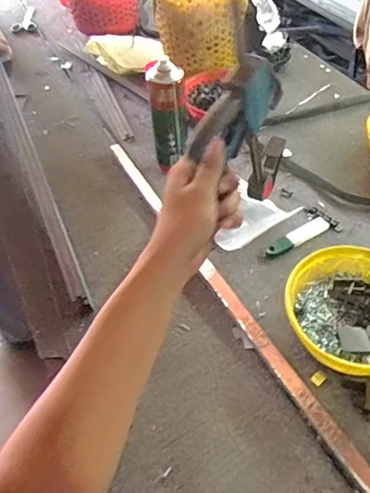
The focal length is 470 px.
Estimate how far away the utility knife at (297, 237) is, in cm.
79.0
